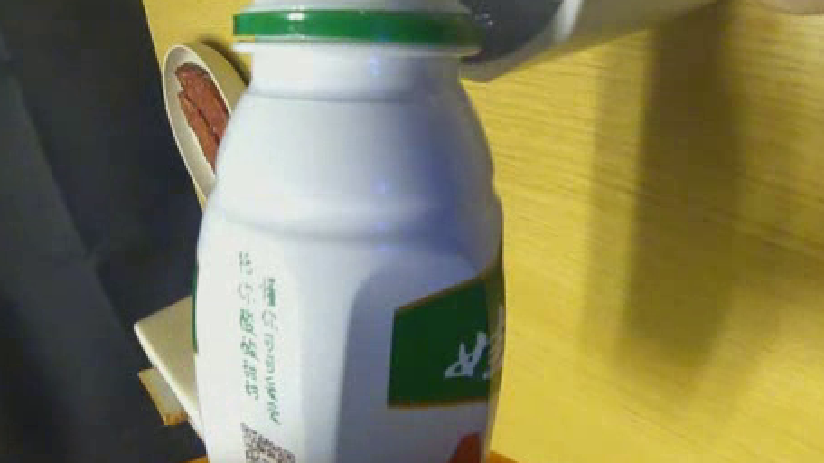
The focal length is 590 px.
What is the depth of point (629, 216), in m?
0.252
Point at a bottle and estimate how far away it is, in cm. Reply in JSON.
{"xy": [353, 210], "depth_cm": 8.1}
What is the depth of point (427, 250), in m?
0.083
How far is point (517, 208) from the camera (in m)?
0.305
